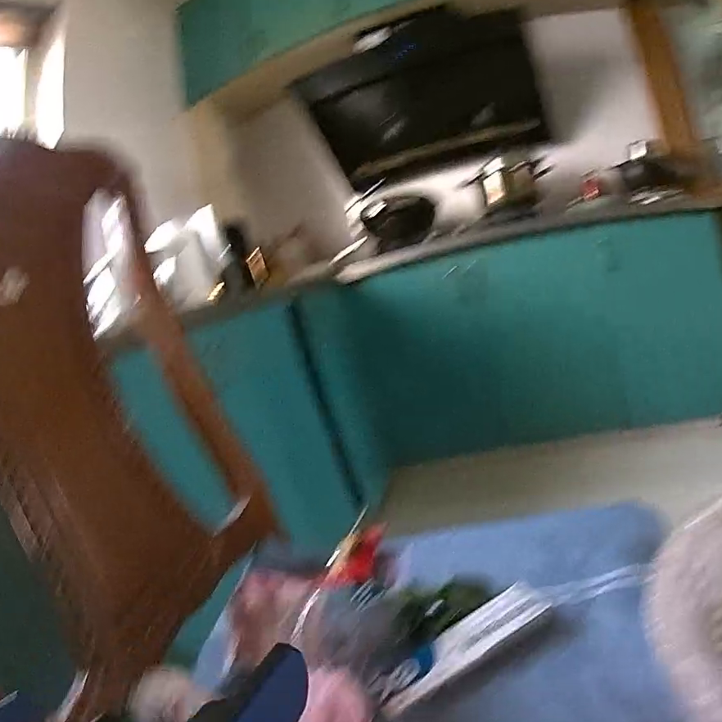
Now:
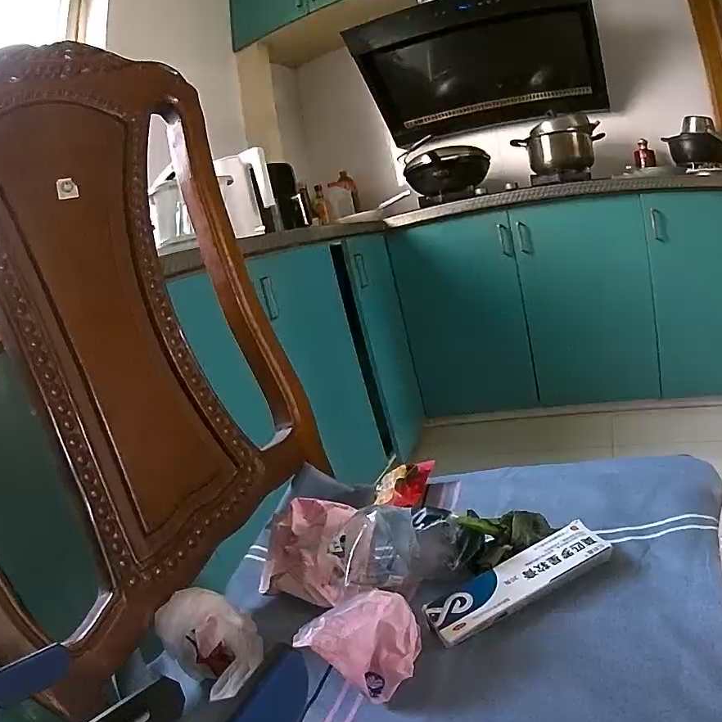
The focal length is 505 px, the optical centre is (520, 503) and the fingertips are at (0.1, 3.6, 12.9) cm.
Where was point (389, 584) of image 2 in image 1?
[338, 659]
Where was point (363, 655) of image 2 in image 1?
out of view
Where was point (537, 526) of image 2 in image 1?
[477, 593]
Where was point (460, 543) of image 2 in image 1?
[404, 615]
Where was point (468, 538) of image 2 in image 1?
[411, 610]
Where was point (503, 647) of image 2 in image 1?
[446, 716]
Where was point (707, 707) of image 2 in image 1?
out of view
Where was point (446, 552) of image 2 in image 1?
[391, 624]
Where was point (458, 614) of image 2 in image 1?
[404, 685]
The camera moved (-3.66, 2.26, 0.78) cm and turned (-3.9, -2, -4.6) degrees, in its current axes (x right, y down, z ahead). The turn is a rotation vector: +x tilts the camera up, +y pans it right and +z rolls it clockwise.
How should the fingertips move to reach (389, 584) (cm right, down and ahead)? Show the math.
In image 1: (338, 659)
Lens distortion: too large to triangulate
Depth by eye ≈ 32.1 cm
Right of the camera ≈ -8.6 cm
Down from the camera ≈ 5.4 cm
Offset = (right, down, depth) − fingertips = (-8.6, 5.4, 32.1) − (0.1, 3.6, 12.9) = (-8.7, 1.8, 19.2) cm
Between the fingers? no
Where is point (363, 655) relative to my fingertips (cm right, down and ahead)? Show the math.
In image 1: out of view, so can't triangulate
Depth by eye ≈ 26.2 cm
Right of the camera ≈ -8.8 cm
Down from the camera ≈ 8.5 cm
Offset = (right, down, depth) − fingertips = (-8.8, 8.5, 26.2) − (0.1, 3.6, 12.9) = (-8.9, 4.9, 13.3) cm
Between the fingers? no
